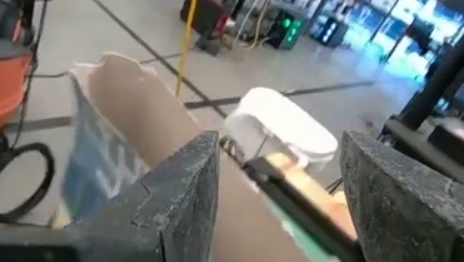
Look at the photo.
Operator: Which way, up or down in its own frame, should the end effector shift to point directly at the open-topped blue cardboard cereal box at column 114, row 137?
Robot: down
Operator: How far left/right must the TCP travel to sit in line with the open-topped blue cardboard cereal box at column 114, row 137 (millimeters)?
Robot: left 86
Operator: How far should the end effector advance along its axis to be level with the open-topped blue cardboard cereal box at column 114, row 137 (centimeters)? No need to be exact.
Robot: 11
